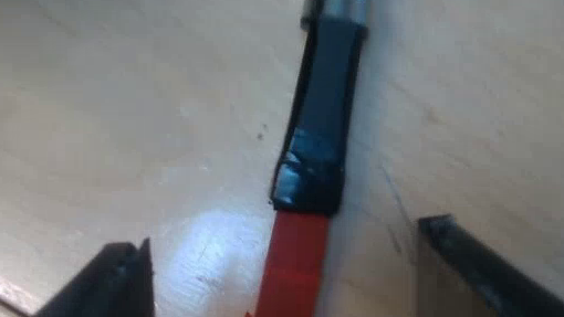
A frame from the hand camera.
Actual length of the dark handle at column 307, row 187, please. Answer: Approximately 7.1 cm
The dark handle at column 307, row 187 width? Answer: Approximately 2.1 cm
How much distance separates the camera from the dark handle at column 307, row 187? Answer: Approximately 24.4 cm
